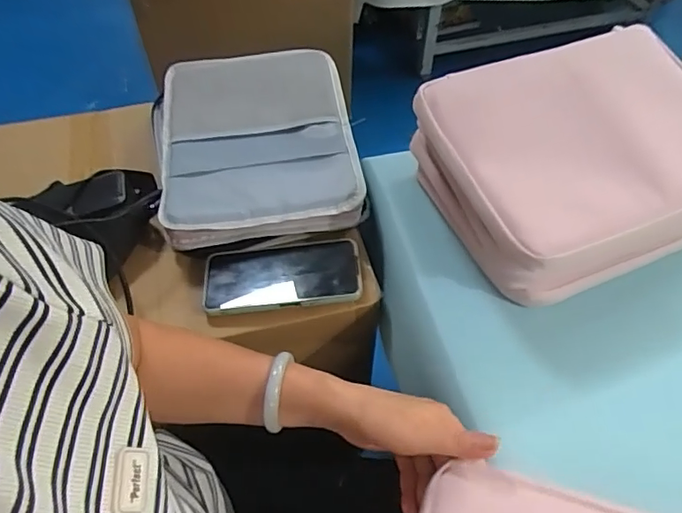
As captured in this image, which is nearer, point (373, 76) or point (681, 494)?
point (681, 494)

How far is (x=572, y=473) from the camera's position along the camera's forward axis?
1.434ft

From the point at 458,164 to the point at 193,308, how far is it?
0.980ft

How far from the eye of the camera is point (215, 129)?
61.4 cm

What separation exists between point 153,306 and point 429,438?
31.7 cm

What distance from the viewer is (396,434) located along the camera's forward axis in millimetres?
393

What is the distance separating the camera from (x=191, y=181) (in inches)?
22.33

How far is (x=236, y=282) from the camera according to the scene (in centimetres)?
53.5

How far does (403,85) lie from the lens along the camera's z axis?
5.525ft

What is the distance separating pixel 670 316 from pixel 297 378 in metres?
0.363

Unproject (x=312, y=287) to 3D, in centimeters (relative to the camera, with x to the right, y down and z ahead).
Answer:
(-2.9, 3.1, 53.0)

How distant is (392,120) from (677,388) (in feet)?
4.485

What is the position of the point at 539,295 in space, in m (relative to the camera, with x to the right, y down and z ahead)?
(0.186, 0.037, 0.488)

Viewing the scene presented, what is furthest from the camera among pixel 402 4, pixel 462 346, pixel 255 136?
pixel 402 4

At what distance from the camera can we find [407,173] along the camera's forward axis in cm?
59.8

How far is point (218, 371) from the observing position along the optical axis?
426mm

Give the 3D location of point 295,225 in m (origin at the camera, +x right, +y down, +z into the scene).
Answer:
(-0.048, -0.032, 0.555)

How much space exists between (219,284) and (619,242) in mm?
374

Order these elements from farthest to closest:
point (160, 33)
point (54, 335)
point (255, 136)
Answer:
point (160, 33)
point (255, 136)
point (54, 335)

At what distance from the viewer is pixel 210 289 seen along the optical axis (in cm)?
52.9

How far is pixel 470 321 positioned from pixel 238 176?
0.292 m

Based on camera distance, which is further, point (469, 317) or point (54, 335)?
point (469, 317)

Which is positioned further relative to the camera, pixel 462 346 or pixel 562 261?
pixel 462 346
